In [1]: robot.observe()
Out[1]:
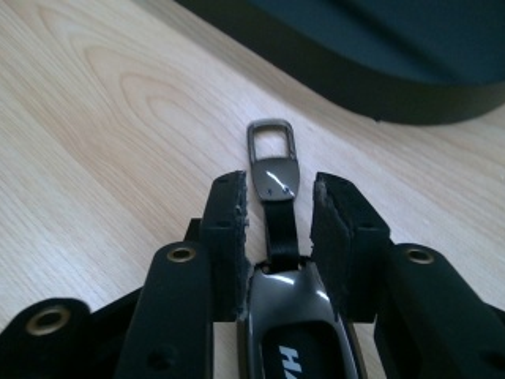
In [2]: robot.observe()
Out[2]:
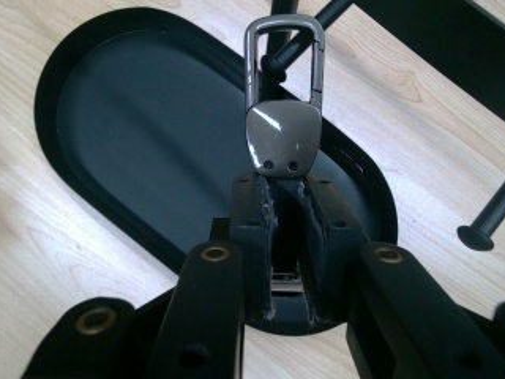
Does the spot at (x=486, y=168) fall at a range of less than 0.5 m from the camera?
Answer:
Yes.
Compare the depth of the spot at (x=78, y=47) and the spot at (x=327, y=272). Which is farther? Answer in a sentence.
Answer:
Comparing the spot at (x=327, y=272) and the spot at (x=78, y=47), the more distant object is the spot at (x=78, y=47).
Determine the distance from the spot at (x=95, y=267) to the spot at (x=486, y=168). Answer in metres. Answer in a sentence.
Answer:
distance from the spot at (x=95, y=267) to the spot at (x=486, y=168) is roughly 0.328 m
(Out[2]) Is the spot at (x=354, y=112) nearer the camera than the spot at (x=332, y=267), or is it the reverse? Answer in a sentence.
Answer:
Of the spot at (x=332, y=267) and the spot at (x=354, y=112), the one nearer the lens is the spot at (x=332, y=267).
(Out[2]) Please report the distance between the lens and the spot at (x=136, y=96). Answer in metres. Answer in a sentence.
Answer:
The spot at (x=136, y=96) is at a depth of 0.281 m.
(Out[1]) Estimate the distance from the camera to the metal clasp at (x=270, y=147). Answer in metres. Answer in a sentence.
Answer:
The camera sees the metal clasp at (x=270, y=147) at a depth of 0.162 m.
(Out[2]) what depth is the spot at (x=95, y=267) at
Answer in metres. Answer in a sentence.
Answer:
The spot at (x=95, y=267) has a depth from the camera of 0.270 m.
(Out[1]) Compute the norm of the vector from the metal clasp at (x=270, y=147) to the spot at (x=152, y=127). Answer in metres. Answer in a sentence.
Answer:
Measured point to point, the metal clasp at (x=270, y=147) and the spot at (x=152, y=127) are 0.058 m apart.
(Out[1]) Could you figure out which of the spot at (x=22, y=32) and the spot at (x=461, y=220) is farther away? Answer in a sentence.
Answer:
Between the spot at (x=22, y=32) and the spot at (x=461, y=220), the greater distance from the camera belongs to the spot at (x=22, y=32).
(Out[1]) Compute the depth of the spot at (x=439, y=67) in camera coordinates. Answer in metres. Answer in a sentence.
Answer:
The range from the camera to the spot at (x=439, y=67) is 0.180 m.
